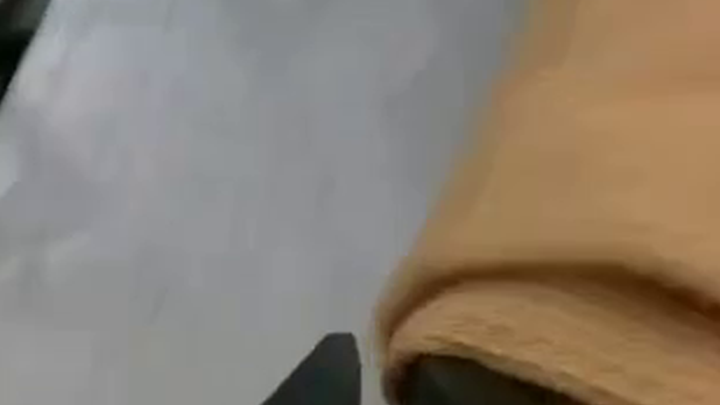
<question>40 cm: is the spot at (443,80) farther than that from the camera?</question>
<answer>no</answer>
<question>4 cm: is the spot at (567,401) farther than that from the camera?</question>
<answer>yes</answer>
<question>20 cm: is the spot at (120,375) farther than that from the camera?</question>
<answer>no</answer>
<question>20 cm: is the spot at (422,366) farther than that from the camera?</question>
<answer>no</answer>
